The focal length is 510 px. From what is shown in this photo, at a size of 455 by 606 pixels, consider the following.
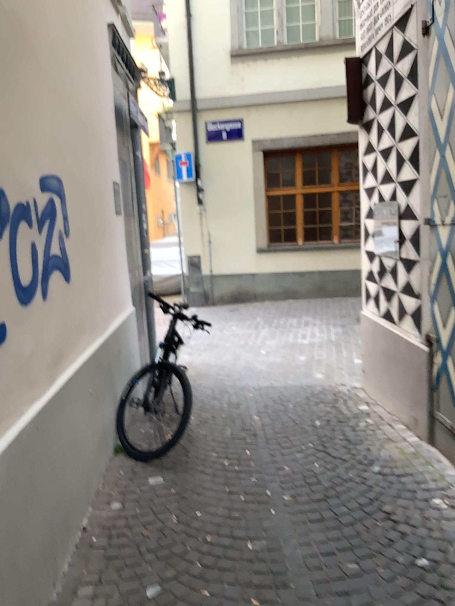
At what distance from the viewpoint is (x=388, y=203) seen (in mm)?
3787

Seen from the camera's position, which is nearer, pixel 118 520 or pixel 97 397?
pixel 118 520

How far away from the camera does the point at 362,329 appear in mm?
4465

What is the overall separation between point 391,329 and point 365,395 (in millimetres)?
837

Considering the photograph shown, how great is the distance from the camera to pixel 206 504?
2.86 m

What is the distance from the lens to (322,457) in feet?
11.2

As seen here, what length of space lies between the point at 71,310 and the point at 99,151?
4.90 ft

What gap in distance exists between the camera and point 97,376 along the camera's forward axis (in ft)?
10.5

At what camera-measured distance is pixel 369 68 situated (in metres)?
3.96

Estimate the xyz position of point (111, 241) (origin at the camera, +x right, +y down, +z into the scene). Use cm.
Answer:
(-93, -48, 407)

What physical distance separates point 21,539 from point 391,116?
134 inches

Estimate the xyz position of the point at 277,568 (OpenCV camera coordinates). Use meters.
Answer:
(0.22, 1.20, 2.31)

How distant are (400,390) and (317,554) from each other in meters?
1.71

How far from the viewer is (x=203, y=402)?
4.58m

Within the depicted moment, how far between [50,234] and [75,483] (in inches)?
49.4

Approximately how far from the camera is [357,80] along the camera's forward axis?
170 inches

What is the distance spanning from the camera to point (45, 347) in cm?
231

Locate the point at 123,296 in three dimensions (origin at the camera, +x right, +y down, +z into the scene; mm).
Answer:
(-921, -46, 4480)

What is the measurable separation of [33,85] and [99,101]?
1565 mm

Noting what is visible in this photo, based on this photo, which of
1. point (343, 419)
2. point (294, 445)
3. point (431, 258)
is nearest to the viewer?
point (431, 258)

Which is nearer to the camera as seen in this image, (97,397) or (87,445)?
(87,445)

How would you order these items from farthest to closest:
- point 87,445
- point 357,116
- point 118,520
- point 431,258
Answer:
point 357,116, point 431,258, point 87,445, point 118,520
